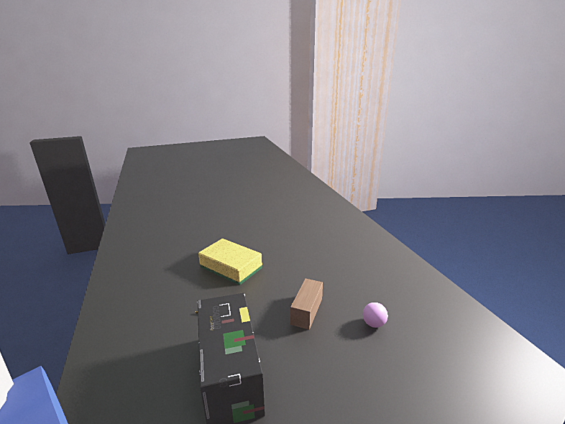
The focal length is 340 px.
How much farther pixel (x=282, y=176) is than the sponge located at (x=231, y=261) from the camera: 0.508 m.
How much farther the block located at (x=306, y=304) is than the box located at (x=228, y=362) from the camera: 0.136 m.
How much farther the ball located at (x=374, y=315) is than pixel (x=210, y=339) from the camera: 0.092 m.
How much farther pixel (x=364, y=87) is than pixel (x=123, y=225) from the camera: 1.363 m.
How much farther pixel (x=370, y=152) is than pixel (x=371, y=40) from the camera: 0.328 m.
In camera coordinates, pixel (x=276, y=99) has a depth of 2.463 m.
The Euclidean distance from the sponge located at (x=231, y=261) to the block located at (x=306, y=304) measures 0.175 m.
